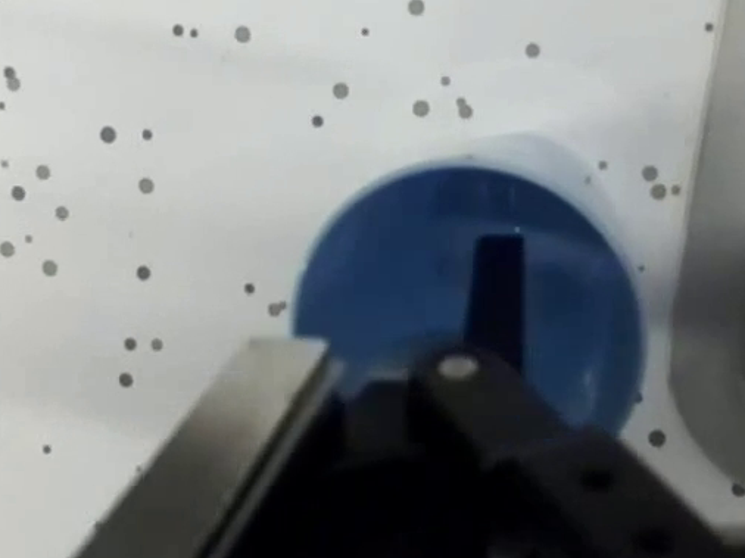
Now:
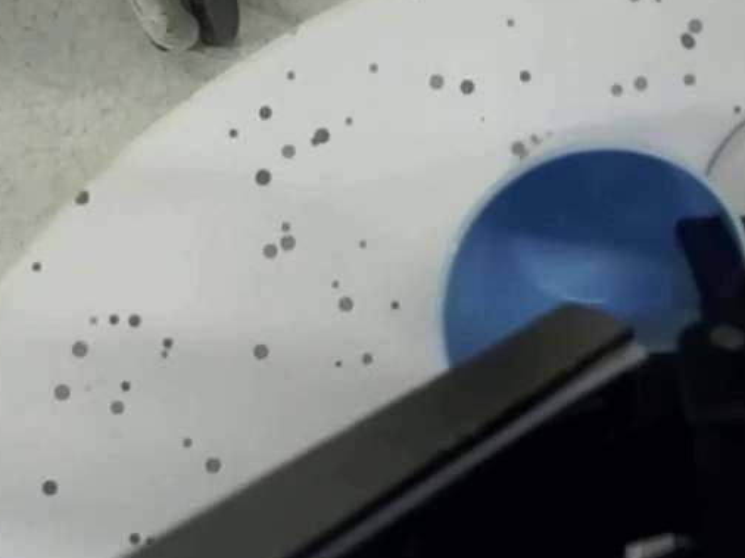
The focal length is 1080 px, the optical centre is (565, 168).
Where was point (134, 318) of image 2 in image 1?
out of view
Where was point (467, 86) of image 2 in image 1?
out of view
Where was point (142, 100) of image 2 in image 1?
out of view
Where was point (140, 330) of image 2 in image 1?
out of view
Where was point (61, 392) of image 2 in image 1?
out of view
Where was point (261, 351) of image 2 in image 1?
out of view
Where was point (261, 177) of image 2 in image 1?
out of view
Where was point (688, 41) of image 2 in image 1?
out of view
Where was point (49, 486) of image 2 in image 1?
out of view
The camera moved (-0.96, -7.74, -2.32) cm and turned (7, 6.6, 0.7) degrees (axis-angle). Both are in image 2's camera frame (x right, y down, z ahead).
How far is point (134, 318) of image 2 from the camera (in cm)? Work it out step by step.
In image 1: out of view, so can't triangulate
Estimated depth ≈ 21.9 cm
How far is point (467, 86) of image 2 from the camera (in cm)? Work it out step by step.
In image 1: out of view, so can't triangulate
Estimated depth ≈ 21.9 cm
